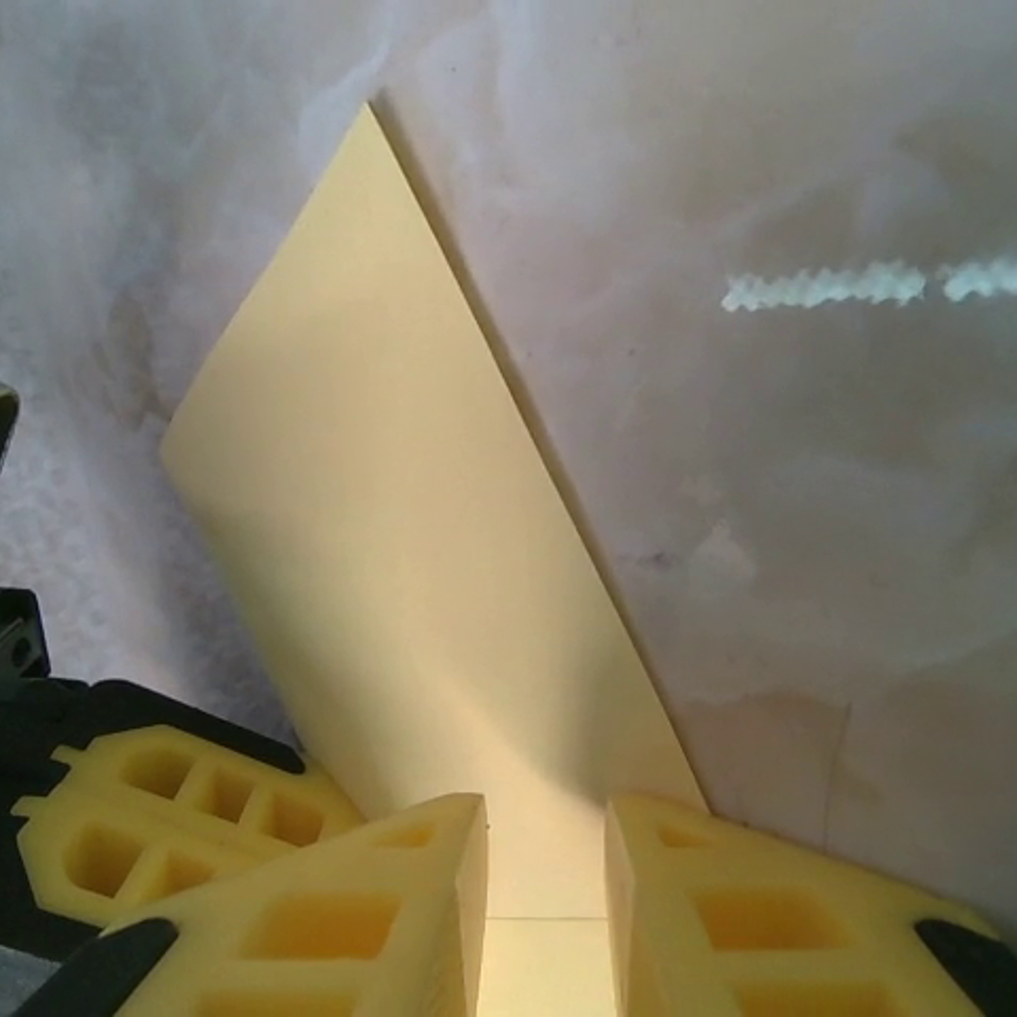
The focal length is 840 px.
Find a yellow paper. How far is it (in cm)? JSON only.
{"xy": [354, 460], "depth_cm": 11.5}
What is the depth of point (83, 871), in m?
0.12
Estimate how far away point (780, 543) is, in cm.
6.9
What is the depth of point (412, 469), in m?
0.10
